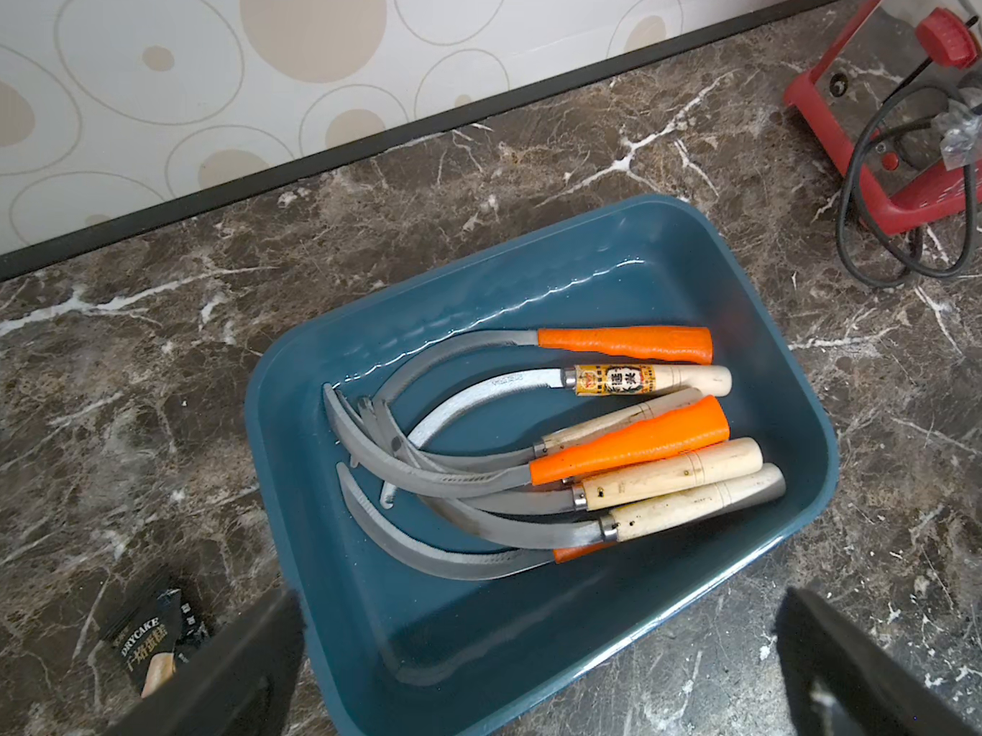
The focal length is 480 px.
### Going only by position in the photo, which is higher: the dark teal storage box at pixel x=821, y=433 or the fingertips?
In the photo, the dark teal storage box at pixel x=821, y=433 appears higher than the fingertips.

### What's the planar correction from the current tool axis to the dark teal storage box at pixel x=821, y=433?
It's 0.195 metres to the right and 0.117 metres down.

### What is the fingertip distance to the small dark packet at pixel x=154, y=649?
0.330 metres, roughly.

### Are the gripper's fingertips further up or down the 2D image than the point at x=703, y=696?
The gripper's fingertips are further up in the 2D image.

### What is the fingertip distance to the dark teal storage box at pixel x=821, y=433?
0.309 metres, roughly.

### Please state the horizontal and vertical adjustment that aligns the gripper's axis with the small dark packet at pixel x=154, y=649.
To line the gripper up with the small dark packet at pixel x=154, y=649 in its own frame, it should move 0.234 metres to the left and 0.200 metres down.

